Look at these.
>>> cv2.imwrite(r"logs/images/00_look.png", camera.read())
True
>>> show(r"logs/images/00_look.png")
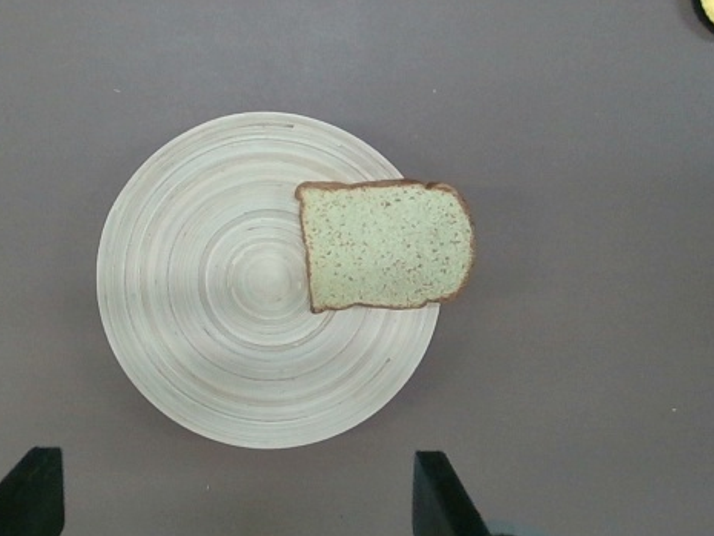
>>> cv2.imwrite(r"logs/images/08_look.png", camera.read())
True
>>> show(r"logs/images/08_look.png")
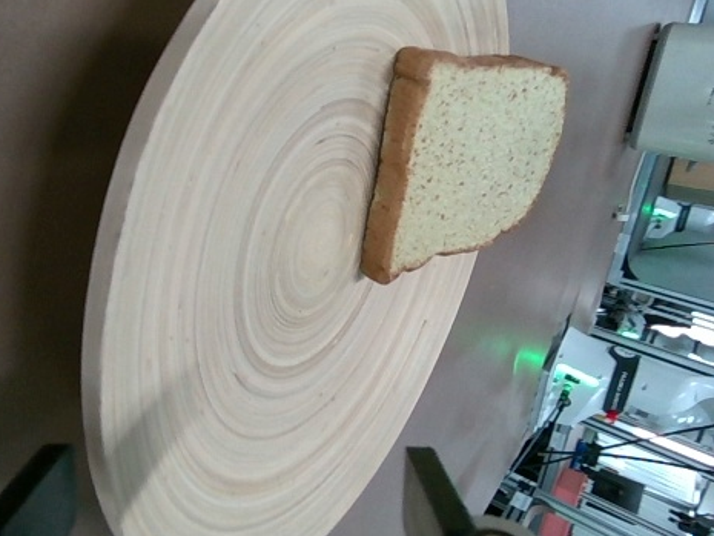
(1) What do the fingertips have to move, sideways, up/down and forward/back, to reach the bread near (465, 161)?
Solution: 10.6 cm right; 8.8 cm up; 14.8 cm forward
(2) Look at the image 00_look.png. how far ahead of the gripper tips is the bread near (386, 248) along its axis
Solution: 33.4 cm
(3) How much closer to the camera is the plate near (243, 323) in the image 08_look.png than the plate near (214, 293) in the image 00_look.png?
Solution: 30.8 cm
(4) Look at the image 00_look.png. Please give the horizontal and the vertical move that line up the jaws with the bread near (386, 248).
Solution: 9.9 cm right; 2.4 cm up
